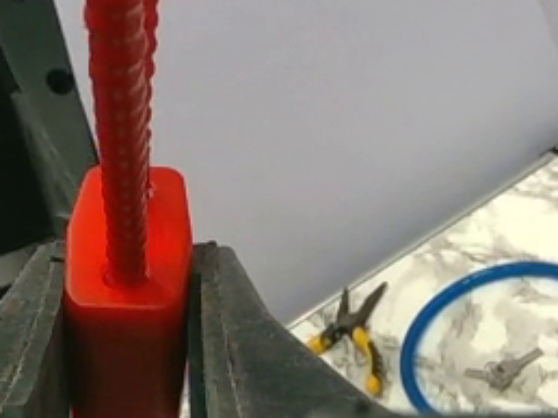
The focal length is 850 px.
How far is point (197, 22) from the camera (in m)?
0.808
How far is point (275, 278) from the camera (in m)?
0.907
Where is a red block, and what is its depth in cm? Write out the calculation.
Position in the image: (124, 332)
Opposite edges: (65, 303), (184, 303)
Size in the image = 184 - 65 = 119 px
Actual size: about 1.6 cm
Distance = focal length * actual size / size in the image = 850 * 1.6 / 119 = 11.4 cm
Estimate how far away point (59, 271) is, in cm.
12.8
